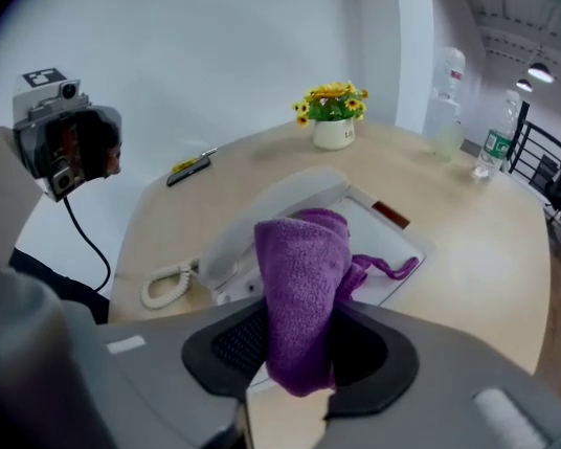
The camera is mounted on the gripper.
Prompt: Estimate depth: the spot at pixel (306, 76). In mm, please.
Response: That's 604 millimetres.

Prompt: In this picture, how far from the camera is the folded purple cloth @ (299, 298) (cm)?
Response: Roughly 7.5 centimetres from the viewpoint.

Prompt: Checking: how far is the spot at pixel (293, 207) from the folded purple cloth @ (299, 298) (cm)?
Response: About 9.2 centimetres, straight-line.

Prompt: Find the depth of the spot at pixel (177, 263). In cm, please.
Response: The camera is 25.0 centimetres from the spot at pixel (177, 263).

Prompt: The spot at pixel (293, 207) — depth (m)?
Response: Approximately 0.149 metres.

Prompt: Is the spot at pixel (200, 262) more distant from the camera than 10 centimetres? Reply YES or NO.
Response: YES.

